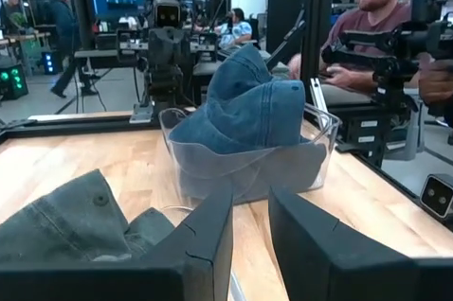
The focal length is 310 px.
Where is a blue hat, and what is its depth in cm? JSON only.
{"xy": [244, 151], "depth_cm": 42.8}
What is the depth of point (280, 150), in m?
0.433
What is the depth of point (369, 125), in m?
0.844
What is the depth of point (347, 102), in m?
0.888
